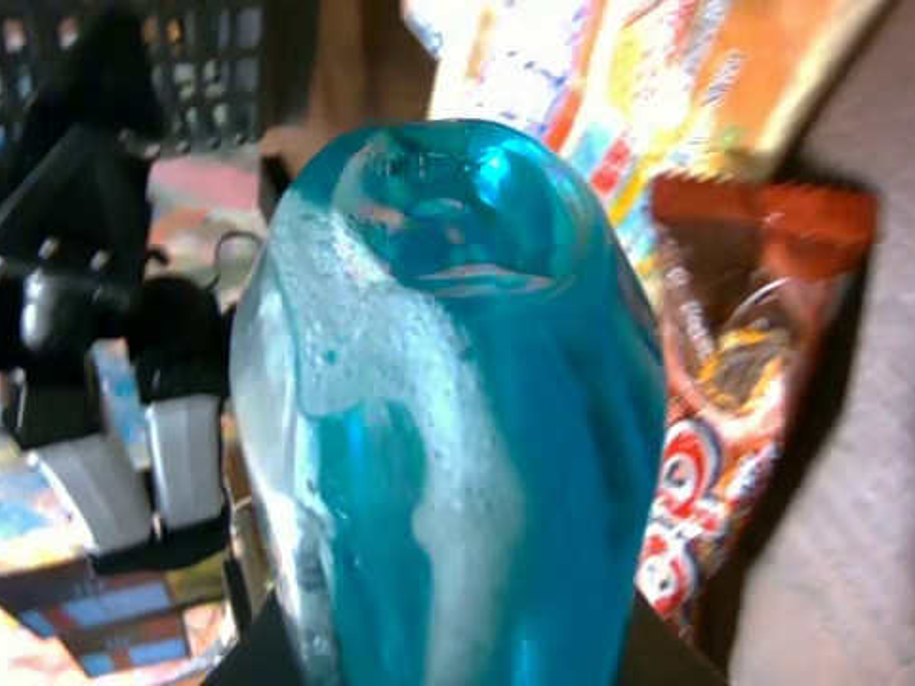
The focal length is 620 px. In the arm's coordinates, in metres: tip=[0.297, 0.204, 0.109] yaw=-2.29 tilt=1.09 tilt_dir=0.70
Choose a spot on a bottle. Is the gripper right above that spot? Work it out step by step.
Bottle: at (454, 382)
Going straight down, the gripper lands at: (868, 421)
Gap right in the image ≈ 0.016 m (as if seen from straight overhead; perspective puts the point's pixel left of the landing spot)
Gap up in the image ≈ 0.037 m
Image right, in the arm's axes = (cos(yaw), sin(yaw)) = (cos(-2.29), sin(-2.29)) = (-0.659, -0.752)
Image up, in the arm's axes = (-sin(yaw), cos(yaw)) = (0.752, -0.659)
Move = gap right × image right + gap up × image up = 0.016 × (-0.659, -0.752) + 0.037 × (0.752, -0.659) = (0.017, -0.036) m
Goal = tip + move = (0.297, 0.204) + (0.017, -0.036) = (0.314, 0.168) m
Distance to move = √(0.017² + (-0.036)²) = 0.040 m
Lined up (within 0.02 m)? 0.040 ≥ 0.02, so no
